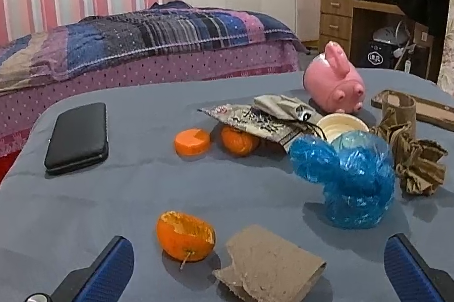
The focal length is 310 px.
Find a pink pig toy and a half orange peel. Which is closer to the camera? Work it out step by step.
Pink pig toy: at (334, 83), depth ≈ 38.3 cm
Half orange peel: at (186, 235), depth ≈ 19.6 cm
Comparison: 19.6 < 38.3
Answer: half orange peel
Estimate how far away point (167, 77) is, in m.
1.150
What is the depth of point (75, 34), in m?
1.253
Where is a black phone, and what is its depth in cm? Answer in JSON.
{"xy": [78, 138], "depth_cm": 33.3}
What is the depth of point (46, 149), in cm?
33.8
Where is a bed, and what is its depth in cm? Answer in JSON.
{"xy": [84, 56], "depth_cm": 96.8}
